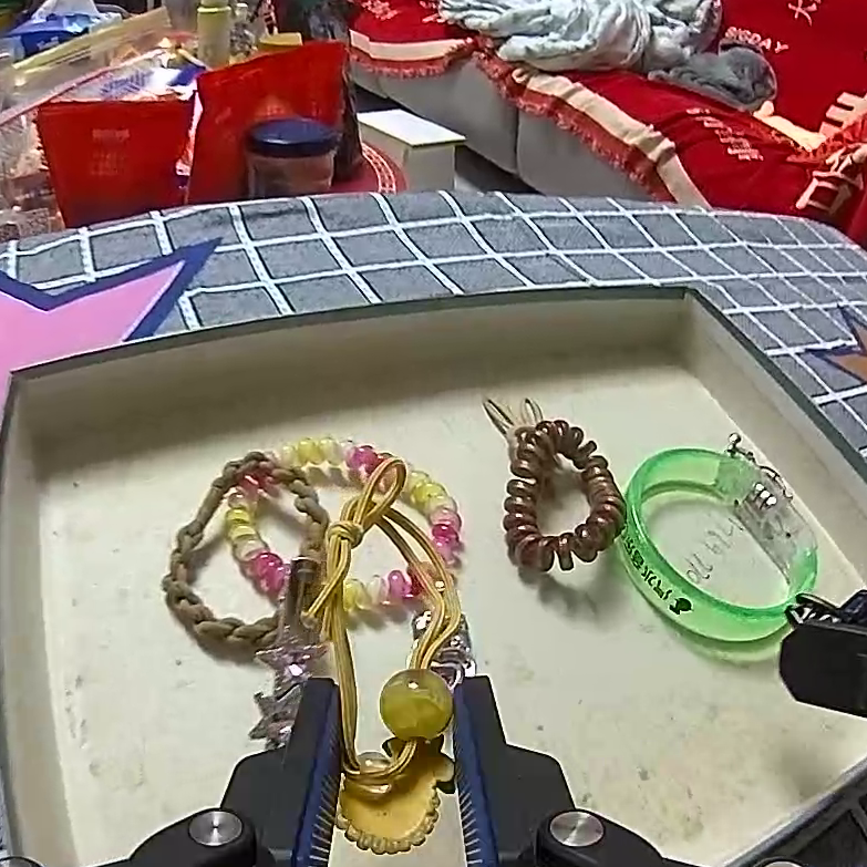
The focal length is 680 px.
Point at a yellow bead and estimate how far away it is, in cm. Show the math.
Location: (413, 702)
Opposite edges: (415, 670), (415, 739)
Apparent size = 739 - 670 = 69 px
Actual size ≈ 1.3 cm
Depth = focal length · actual size / apparent size = 680 · 1.3 / 69 = 12.8 cm
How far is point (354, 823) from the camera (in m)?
0.117
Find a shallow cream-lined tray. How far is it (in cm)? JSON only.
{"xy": [124, 726], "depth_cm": 16.4}
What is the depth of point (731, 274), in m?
0.392
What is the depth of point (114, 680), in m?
0.172
